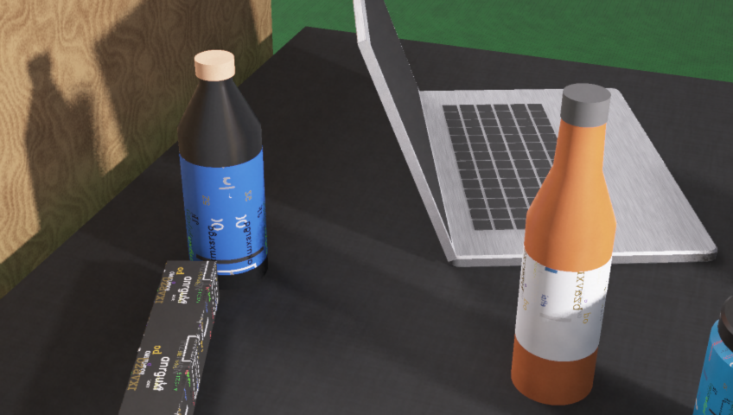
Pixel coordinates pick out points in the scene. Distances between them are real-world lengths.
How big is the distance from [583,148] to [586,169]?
0.016 meters

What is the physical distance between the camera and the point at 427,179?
2.869 ft

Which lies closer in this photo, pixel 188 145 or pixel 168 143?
pixel 188 145

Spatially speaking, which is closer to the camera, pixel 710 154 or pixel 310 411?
pixel 310 411

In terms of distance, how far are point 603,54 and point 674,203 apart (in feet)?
6.795

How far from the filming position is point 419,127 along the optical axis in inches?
39.09

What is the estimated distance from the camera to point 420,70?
1274 millimetres

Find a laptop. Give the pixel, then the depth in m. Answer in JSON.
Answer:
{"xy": [509, 158], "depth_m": 1.048}

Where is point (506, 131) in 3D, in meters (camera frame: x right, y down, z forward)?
(0.147, -0.080, 1.100)

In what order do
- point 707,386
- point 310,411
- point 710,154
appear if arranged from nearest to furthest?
point 707,386
point 310,411
point 710,154

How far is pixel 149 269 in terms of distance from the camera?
2.939ft

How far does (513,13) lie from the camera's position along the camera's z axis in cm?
325.2

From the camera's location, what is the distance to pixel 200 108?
80.3 cm

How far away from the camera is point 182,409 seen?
696 millimetres

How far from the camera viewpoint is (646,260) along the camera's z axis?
2.968ft

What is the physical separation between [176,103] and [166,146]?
0.052m

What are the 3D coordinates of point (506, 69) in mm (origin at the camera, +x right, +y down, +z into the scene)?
(172, -169, 1277)

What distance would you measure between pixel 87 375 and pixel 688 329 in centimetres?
46.6
